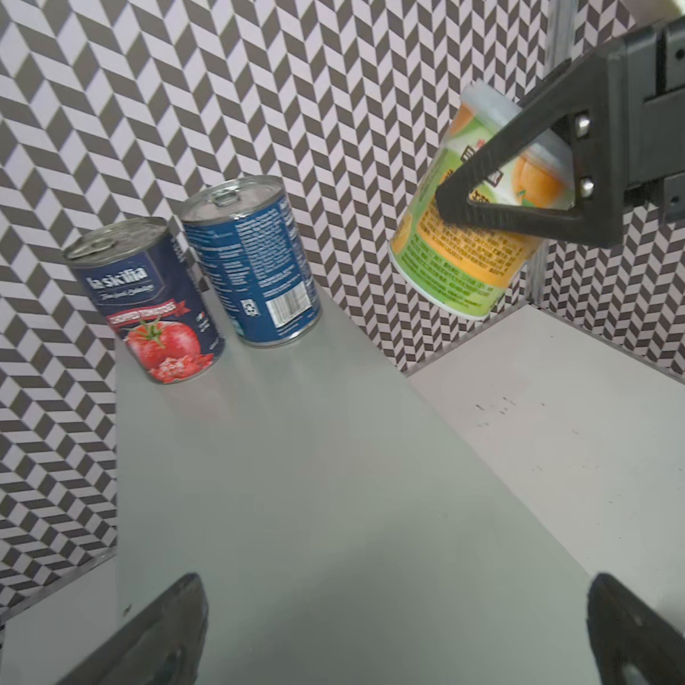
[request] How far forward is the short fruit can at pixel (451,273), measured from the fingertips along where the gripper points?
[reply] 6.0in.
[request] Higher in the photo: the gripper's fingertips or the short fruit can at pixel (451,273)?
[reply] The short fruit can at pixel (451,273).
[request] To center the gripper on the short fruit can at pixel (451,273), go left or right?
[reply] Right.
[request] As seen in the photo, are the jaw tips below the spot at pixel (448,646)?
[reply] No.
